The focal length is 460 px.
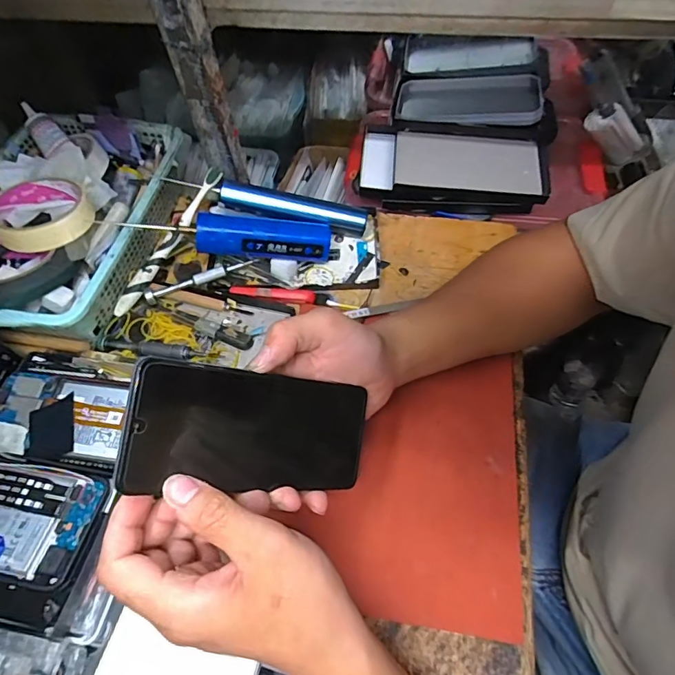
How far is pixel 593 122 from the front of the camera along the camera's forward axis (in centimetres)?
55.4

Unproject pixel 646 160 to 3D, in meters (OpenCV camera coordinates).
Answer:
(0.396, -0.226, 0.587)

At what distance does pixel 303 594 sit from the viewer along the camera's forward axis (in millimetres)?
224

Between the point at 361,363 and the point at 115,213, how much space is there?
312 millimetres

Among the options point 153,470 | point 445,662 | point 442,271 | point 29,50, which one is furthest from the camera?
point 29,50

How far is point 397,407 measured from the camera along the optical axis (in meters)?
0.389

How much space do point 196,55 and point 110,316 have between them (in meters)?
0.245

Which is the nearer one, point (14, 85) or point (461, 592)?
point (461, 592)

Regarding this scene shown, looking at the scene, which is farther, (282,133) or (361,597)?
(282,133)

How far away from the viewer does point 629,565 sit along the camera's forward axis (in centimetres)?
35.9

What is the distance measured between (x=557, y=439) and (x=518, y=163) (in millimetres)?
319

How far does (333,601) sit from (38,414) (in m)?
0.294

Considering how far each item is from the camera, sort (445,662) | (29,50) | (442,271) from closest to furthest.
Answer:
(445,662)
(442,271)
(29,50)

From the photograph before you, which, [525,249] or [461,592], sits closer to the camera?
[461,592]

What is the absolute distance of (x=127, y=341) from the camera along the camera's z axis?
0.434m

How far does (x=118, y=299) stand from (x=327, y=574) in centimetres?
33.7

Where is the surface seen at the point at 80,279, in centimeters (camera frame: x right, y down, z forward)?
(-25.1, -5.7, 44.7)

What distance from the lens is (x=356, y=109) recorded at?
2.345 feet

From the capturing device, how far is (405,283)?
47.0 cm

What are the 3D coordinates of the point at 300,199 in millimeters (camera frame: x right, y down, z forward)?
(-38, -144, 477)

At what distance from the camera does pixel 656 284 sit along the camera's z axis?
322mm

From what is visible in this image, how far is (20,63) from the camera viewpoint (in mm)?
689

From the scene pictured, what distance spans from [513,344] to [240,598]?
288 mm
